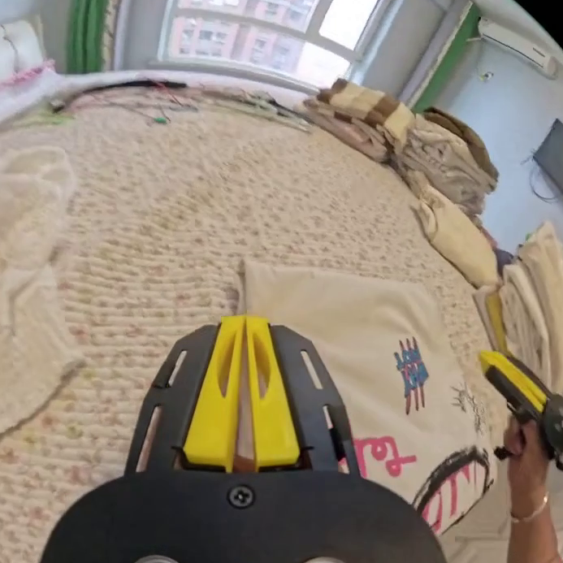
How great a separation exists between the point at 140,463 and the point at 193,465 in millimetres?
17

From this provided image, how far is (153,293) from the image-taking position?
0.19 m

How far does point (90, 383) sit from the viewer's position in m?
0.12

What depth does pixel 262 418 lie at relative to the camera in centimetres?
6.5

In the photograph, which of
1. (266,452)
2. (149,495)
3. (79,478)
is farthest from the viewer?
(79,478)

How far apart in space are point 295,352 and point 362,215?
0.39 meters

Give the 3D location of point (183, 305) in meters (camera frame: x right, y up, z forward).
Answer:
(-0.088, -0.020, 0.193)

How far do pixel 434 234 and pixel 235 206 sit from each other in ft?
1.45

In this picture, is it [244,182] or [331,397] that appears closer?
[331,397]

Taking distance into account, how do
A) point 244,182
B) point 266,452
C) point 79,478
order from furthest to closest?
point 244,182, point 79,478, point 266,452

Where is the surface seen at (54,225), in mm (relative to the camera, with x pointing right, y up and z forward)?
(-233, 72, 164)

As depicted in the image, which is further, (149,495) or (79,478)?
(79,478)

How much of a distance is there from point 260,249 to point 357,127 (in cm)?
69.8

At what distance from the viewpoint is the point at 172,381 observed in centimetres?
7.2

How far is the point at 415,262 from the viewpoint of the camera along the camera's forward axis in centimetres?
39.4

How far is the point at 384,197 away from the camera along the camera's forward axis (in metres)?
0.54

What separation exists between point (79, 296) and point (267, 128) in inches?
23.88

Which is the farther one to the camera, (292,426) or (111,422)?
(111,422)

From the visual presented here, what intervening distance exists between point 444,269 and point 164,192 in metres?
0.53

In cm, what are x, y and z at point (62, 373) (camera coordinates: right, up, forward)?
(-15.1, -5.8, 10.2)

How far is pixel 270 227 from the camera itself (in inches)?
11.74

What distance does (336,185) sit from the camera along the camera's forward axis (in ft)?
1.51

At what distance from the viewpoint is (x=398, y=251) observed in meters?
0.39
